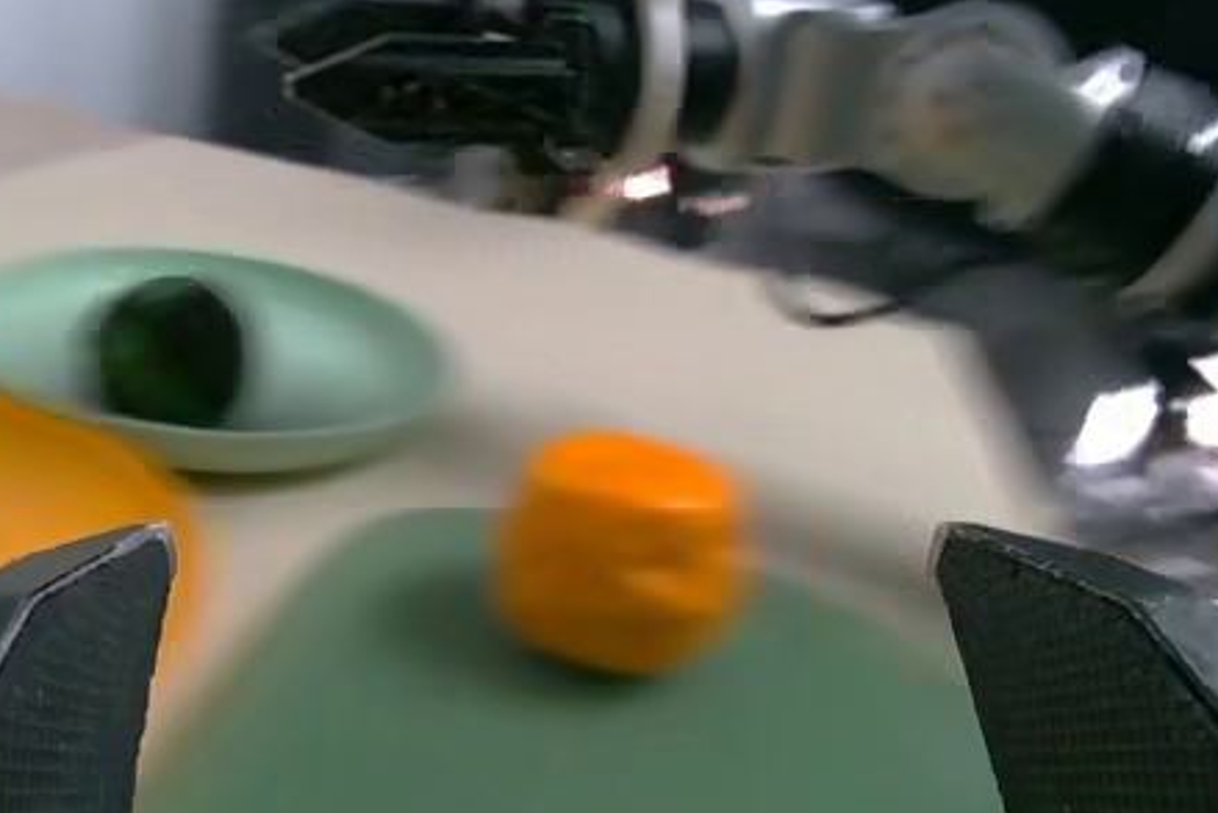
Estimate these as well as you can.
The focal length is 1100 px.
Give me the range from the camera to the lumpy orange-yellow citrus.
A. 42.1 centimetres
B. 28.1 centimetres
B.

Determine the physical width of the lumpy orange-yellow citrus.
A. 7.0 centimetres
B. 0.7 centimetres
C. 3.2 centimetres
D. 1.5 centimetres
A.

